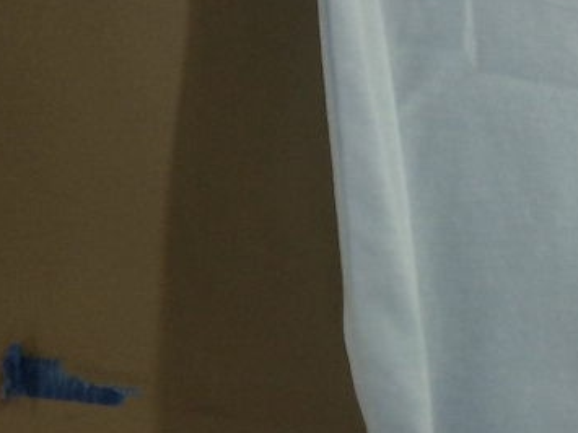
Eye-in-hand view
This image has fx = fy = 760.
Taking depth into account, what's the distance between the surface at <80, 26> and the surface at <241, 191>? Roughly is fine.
approximately 61 millimeters
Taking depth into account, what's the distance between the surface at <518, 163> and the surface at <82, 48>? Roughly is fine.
approximately 128 millimeters
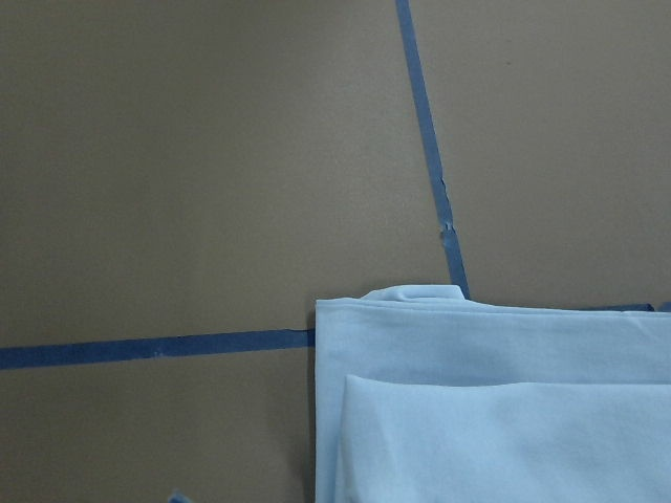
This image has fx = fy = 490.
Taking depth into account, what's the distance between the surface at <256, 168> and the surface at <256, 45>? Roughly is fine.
approximately 89 millimeters
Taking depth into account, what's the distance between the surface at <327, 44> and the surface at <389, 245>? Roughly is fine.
approximately 146 millimeters
